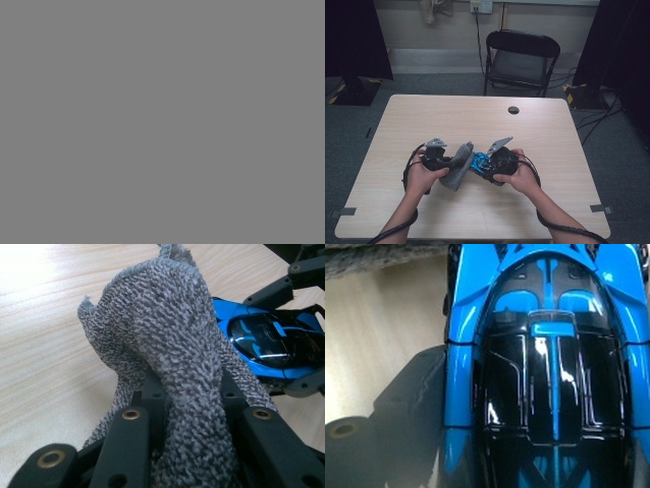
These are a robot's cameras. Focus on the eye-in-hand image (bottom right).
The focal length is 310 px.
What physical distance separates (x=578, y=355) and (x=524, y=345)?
1.4cm

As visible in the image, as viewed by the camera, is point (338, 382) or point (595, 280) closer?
point (595, 280)

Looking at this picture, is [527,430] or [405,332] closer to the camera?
[527,430]

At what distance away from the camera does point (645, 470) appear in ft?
0.23

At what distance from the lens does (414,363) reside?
0.08 metres

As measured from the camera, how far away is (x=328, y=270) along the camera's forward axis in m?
0.14

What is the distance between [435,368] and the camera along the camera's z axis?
80 millimetres

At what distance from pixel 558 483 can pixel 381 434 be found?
41 millimetres

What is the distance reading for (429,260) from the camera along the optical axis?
0.604 ft

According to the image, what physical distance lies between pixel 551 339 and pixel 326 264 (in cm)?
10.9

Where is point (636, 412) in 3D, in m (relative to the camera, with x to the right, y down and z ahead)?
(0.037, 0.012, 0.074)

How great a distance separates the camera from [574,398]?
74mm

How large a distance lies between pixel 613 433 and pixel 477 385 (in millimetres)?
36

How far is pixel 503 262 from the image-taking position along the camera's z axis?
0.09 meters

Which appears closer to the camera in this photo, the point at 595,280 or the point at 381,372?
the point at 595,280

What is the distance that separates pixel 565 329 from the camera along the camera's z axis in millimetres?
78

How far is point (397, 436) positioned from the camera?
6.5 cm

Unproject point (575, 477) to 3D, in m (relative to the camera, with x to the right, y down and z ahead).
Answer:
(0.021, 0.026, 0.072)

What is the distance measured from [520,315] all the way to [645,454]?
0.05m

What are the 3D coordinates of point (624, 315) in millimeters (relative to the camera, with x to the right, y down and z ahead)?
(37, -14, 79)

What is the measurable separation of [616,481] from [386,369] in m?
0.13
